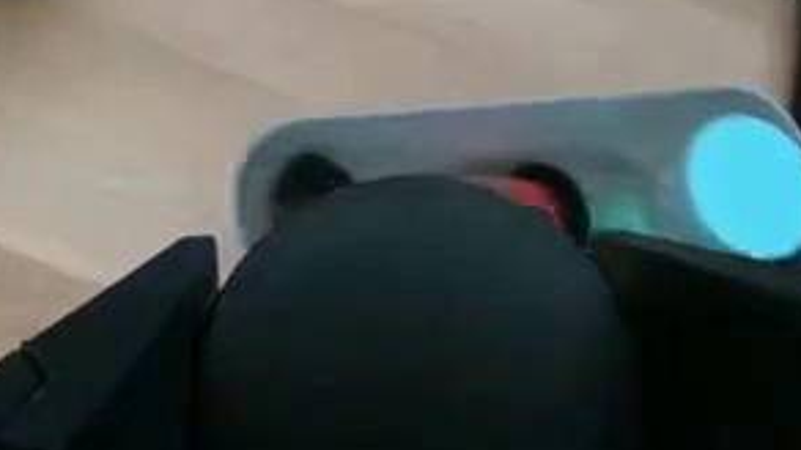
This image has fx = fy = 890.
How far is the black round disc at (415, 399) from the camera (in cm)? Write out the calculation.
Actual span ≈ 4.3 cm
Edges: (198, 399), (637, 399)
Span in pixels = 637 - 198 = 439 px
Depth = focal length · actual span / span in pixels = 890 · 4.3 / 439 = 8.7 cm
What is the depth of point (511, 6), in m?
0.386
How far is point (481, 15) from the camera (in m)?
0.381
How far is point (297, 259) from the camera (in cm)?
8.9
